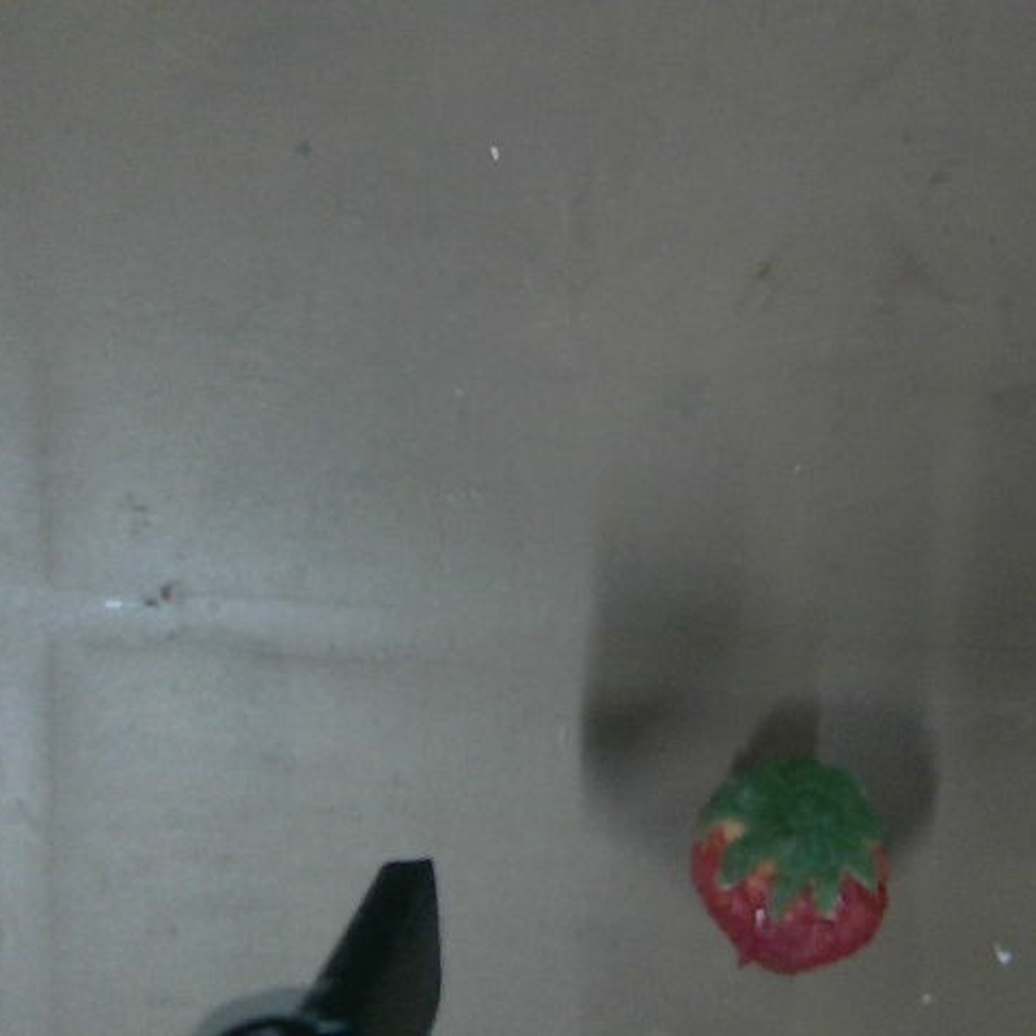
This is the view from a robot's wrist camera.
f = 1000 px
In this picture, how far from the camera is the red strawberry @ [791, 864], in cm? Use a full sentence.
In this image, the depth of the red strawberry @ [791, 864] is roughly 14.8 cm.

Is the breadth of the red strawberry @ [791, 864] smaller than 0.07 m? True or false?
true

